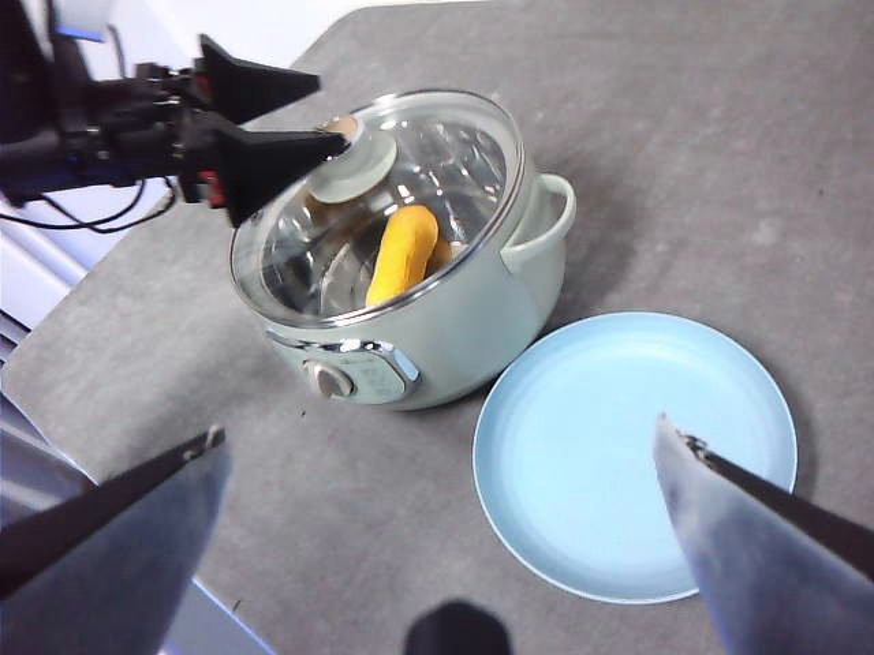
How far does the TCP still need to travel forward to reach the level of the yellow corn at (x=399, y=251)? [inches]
Approx. 14.4 in.
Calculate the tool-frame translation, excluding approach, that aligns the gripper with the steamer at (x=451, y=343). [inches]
Right by 0.1 in; down by 3.6 in.
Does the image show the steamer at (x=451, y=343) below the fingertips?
No.
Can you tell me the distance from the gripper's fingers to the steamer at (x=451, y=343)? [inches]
Approx. 11.3 in.
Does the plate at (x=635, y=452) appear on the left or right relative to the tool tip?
Right.
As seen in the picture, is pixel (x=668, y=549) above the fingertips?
No.
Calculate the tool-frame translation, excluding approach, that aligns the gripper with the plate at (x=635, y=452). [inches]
Right by 4.9 in; down by 6.1 in.
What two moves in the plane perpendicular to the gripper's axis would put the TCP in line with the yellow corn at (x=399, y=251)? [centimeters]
Left by 3.8 cm; down by 5.0 cm.
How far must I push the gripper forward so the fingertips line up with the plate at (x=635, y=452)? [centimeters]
Approx. 23.5 cm.
